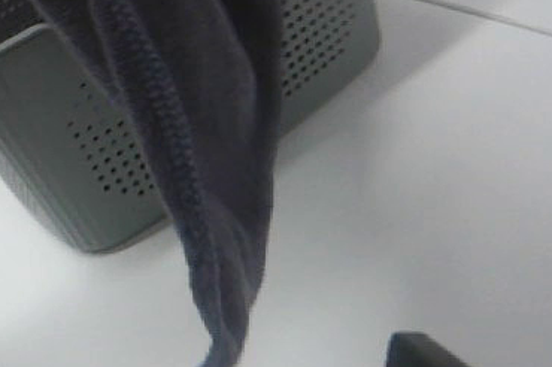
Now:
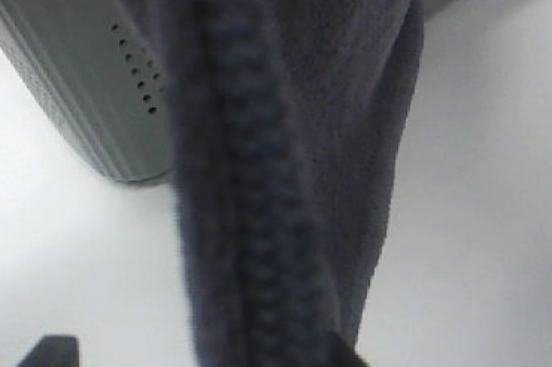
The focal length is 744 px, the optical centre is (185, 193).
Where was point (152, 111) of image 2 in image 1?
[107, 188]
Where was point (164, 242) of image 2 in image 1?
[126, 295]
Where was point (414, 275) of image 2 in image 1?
[319, 294]
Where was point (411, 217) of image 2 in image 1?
[316, 252]
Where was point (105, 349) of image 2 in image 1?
out of view
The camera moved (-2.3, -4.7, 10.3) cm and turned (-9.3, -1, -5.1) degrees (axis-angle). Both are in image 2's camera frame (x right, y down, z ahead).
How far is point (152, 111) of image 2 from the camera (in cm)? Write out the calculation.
Match in image 1: (107, 188)
Lens distortion: small
With the camera's turn undone = (107, 188) rotated by (9.3, 1, 5.1) degrees = (125, 60)
Disparity in y = 60 - 111 = -51 px
Pixels from centre = 60 - 193 = -133 px
Depth = (focal length * move down - pixels from centre * move ahead) / disparity = (744 * (-4.7) - (-133) * 10.3) / (-51) = (-3496.8 - (-1369.9)) / (-51) = -2126.9 / (-51) = 41.7 cm
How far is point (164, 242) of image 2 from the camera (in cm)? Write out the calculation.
Match in image 1: (126, 295)
Lens distortion: small
With the camera's turn undone = (126, 295) rotated by (9.3, 1, 5.1) degrees = (136, 169)
Disparity in y = 169 - 242 = -73 px
Pixels from centre = 169 - 193 = -24 px
Depth = (focal length * move down - pixels from centre * move ahead) / disparity = (744 * (-4.7) - (-24) * 10.3) / (-73) = (-3496.8 - (-247.2)) / (-73) = -3249.6 / (-73) = 44.5 cm
